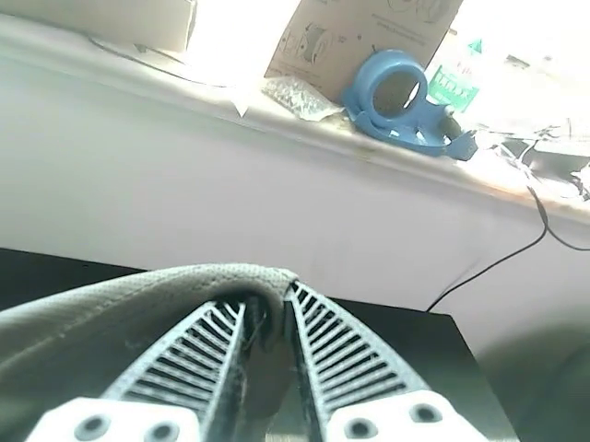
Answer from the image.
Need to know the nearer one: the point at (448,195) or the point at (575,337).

The point at (448,195), I think.

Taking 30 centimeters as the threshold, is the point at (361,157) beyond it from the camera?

Yes.

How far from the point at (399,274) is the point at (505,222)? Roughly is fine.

Looks like 17 centimeters.

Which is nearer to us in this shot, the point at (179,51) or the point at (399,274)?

The point at (179,51) is closer to the camera.

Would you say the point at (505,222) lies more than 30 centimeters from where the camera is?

Yes.

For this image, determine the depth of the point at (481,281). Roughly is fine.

It's about 67 centimeters away.

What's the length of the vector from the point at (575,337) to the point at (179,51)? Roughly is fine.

It comes to 85 centimeters.

